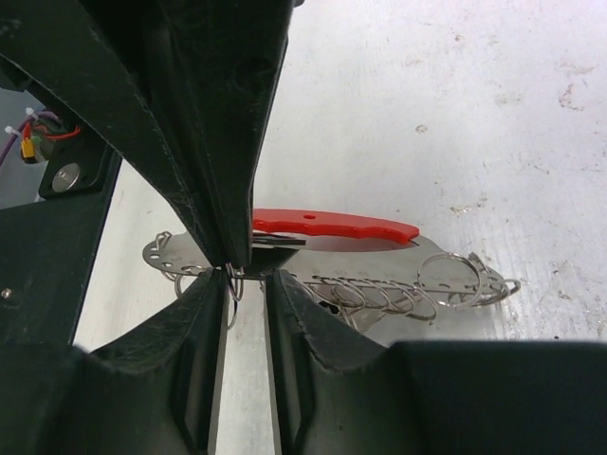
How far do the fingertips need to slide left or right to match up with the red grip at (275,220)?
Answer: 1.3 cm to the right.
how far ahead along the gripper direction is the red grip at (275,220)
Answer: 4.3 cm.
